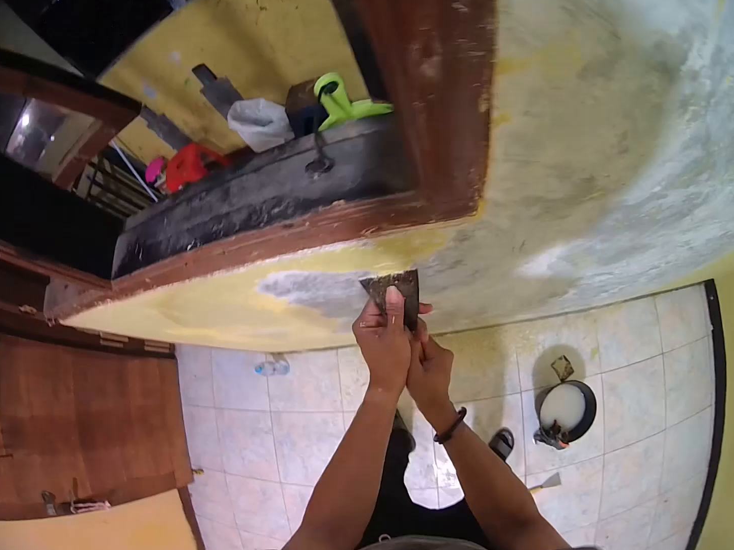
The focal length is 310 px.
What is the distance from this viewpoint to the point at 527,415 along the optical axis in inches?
41.89

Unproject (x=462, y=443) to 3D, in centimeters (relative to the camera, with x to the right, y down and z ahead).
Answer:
(12.3, 22.2, 35.3)

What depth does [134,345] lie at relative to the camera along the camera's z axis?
1.302 metres

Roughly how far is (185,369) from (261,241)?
1.785 m

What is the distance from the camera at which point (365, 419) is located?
0.353 m

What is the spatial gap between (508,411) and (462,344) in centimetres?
35.6

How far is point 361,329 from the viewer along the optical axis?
0.379 meters

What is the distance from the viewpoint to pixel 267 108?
4.609 feet

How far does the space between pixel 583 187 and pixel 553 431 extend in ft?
3.383

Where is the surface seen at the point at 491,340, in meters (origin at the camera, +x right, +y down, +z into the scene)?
(0.512, 0.272, 1.198)

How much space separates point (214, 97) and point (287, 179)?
63.10 inches

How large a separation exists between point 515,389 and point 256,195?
1230 millimetres

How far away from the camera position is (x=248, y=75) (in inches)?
50.19

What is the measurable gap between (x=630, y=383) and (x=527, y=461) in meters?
0.571

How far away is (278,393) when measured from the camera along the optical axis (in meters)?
1.396

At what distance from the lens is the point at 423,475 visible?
1.131m

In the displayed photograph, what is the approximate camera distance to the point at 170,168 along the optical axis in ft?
4.807

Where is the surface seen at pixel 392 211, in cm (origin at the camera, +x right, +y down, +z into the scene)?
(1.9, -4.7, 22.7)
